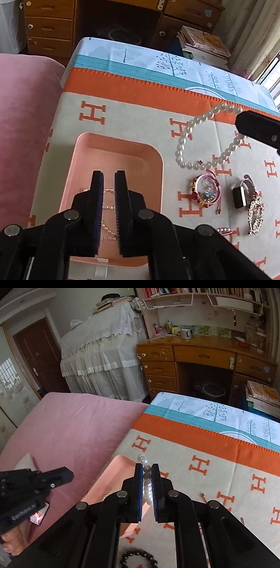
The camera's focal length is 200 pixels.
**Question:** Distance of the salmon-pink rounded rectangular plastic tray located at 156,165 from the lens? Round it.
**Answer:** 28 cm

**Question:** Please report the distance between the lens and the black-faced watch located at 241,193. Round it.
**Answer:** 31 cm

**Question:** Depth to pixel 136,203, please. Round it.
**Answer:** 9 cm

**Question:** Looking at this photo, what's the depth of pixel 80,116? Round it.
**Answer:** 32 cm

